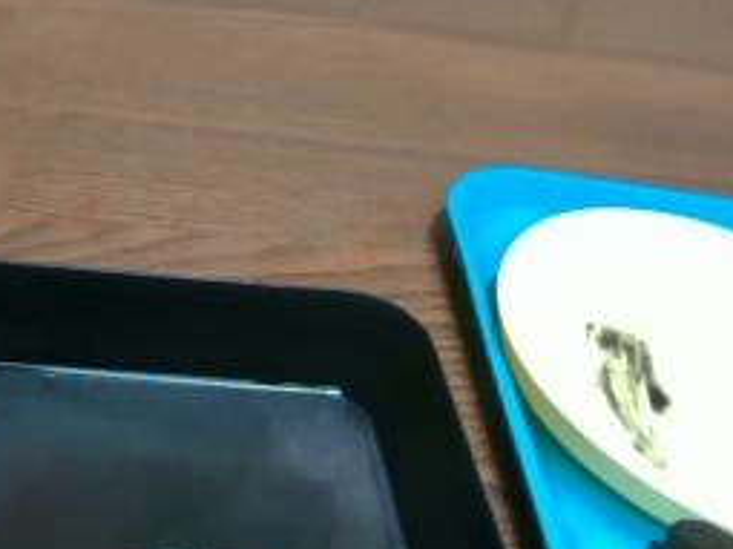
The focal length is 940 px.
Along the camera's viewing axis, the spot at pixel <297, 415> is 32.8 cm out.
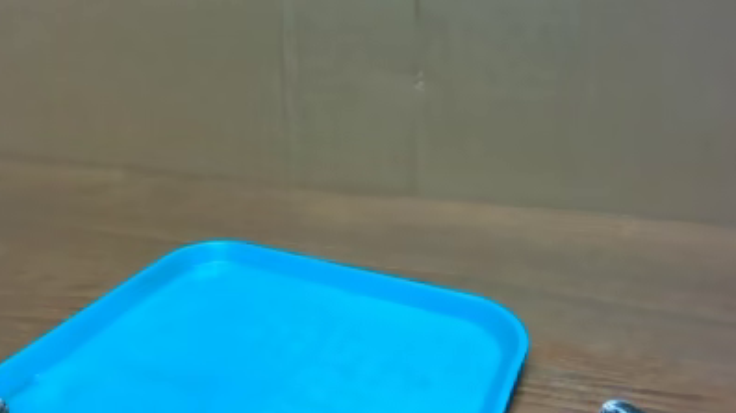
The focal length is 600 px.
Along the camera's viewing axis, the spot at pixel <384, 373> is 38.5 cm out.
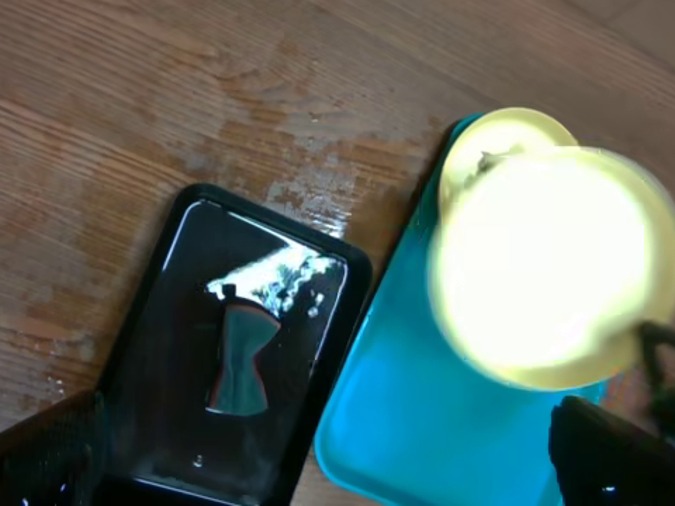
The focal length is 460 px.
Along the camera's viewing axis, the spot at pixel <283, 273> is 43.2 cm out.
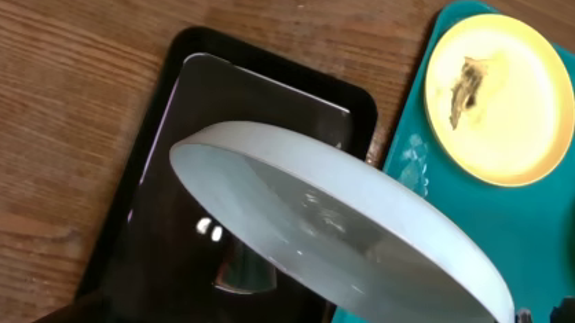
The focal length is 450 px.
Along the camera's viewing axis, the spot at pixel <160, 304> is 38.1 cm out.
